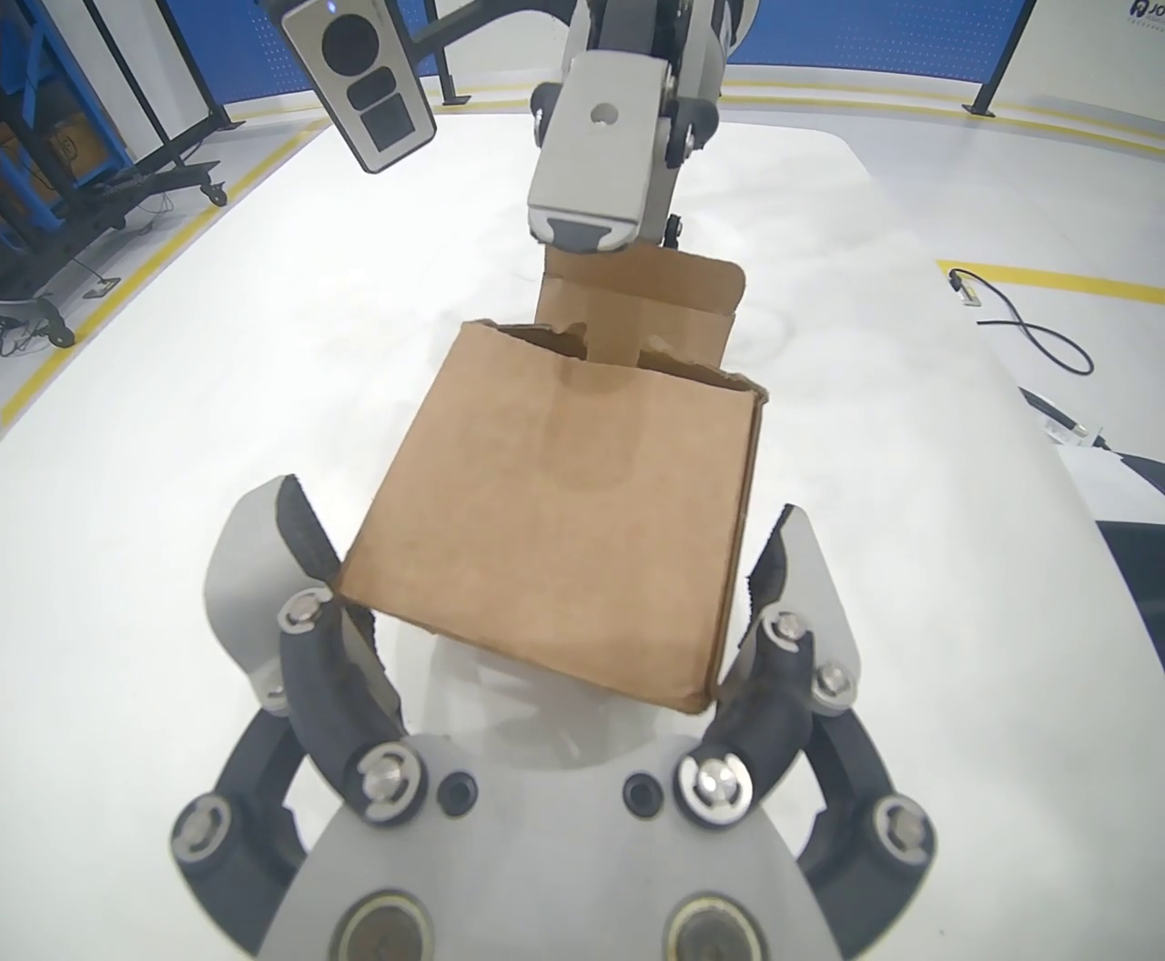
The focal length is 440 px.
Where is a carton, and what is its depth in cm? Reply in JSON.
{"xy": [563, 509], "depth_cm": 10.3}
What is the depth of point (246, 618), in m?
0.080
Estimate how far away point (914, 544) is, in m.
0.182
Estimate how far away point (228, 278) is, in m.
0.312
